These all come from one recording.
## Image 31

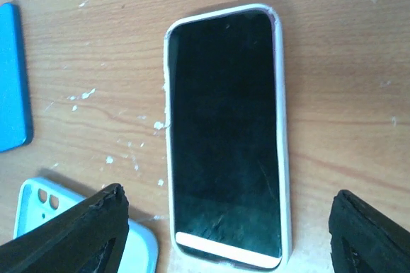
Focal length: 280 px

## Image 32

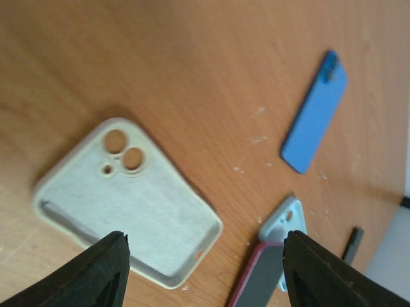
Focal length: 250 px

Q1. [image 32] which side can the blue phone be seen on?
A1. Right

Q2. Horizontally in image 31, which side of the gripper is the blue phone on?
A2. Left

